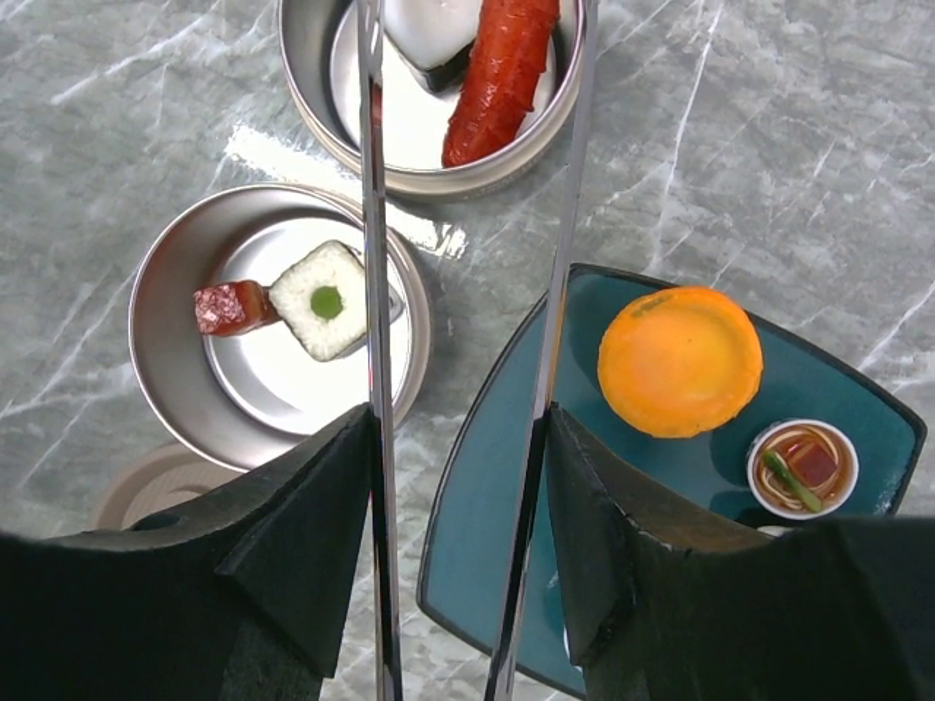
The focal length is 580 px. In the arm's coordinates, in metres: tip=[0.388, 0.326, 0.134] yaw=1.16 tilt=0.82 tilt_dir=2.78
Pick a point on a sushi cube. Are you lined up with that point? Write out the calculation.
Sushi cube: pixel (319, 295)
Going straight down, the gripper lands at: (482, 372)
Error right in the image ≈ -0.066 m
Error up in the image ≈ 0.034 m
Image right, in the arm's axes = (cos(yaw), sin(yaw)) = (cos(1.16), sin(1.16)) = (0.399, 0.917)
Image up, in the arm's axes = (-sin(yaw), cos(yaw)) = (-0.917, 0.399)
Move = error right × image right + error up × image up = -0.066 × (0.399, 0.917) + 0.034 × (-0.917, 0.399) = (-0.058, -0.047) m
Target = tip + move = (0.388, 0.326) + (-0.058, -0.047) = (0.330, 0.279) m
Distance to move = √((-0.058)² + (-0.047)²) = 0.075 m
Lined up (within 0.02 m)? 0.075 ≥ 0.02, so no
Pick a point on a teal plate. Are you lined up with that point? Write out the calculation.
Teal plate: pixel (807, 383)
Going straight down, the gripper lands at: (482, 372)
Error right in the image ≈ 0.140 m
Error up in the image ≈ -0.001 m
Image right, in the arm's axes = (cos(yaw), sin(yaw)) = (cos(1.16), sin(1.16)) = (0.399, 0.917)
Image up, in the arm's axes = (-sin(yaw), cos(yaw)) = (-0.917, 0.399)
Move = error right × image right + error up × image up = 0.140 × (0.399, 0.917) + (-0.001) × (-0.917, 0.399) = (0.057, 0.128) m
Target = tip + move = (0.388, 0.326) + (0.057, 0.128) = (0.445, 0.454) m
Distance to move = √(0.057² + 0.128²) = 0.140 m
Lined up (within 0.02 m)? 0.140 ≥ 0.02, so no
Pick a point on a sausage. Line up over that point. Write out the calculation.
Sausage: pixel (514, 28)
Going straight down, the gripper lands at: (482, 372)
Error right in the image ≈ 0.014 m
Error up in the image ≈ 0.130 m
Image right, in the arm's axes = (cos(yaw), sin(yaw)) = (cos(1.16), sin(1.16)) = (0.399, 0.917)
Image up, in the arm's axes = (-sin(yaw), cos(yaw)) = (-0.917, 0.399)
Move = error right × image right + error up × image up = 0.014 × (0.399, 0.917) + 0.130 × (-0.917, 0.399) = (-0.114, 0.065) m
Target = tip + move = (0.388, 0.326) + (-0.114, 0.065) = (0.274, 0.391) m
Distance to move = √((-0.114)² + 0.065²) = 0.131 m
Lined up to begin with (within 0.02 m)? 0.131 ≥ 0.02, so no
